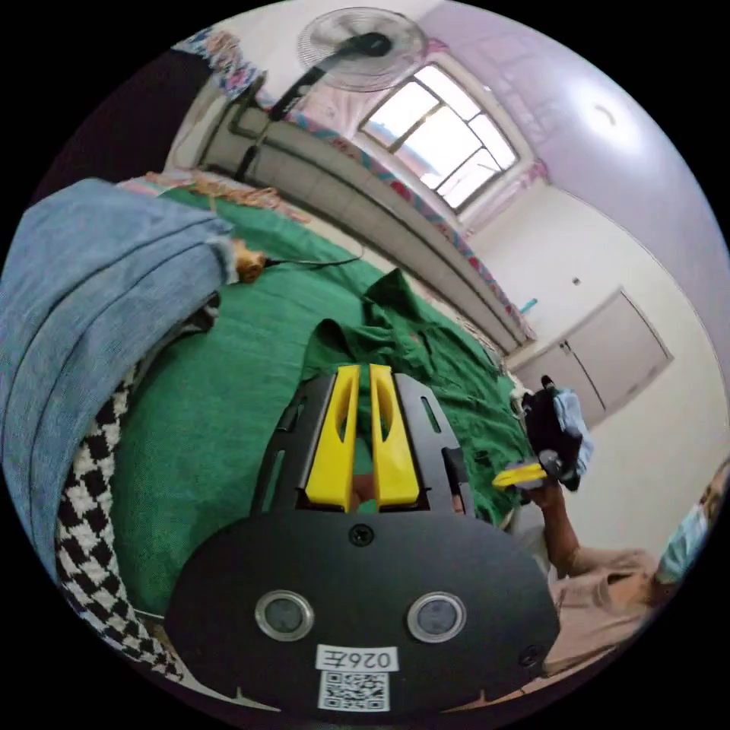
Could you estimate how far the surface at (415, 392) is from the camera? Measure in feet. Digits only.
0.3
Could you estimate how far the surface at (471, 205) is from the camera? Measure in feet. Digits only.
8.7
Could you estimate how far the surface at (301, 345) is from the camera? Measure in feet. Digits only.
0.9
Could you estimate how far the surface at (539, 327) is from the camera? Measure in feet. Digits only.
7.1
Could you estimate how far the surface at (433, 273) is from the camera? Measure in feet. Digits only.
4.6
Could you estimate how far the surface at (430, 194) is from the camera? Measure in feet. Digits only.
8.2
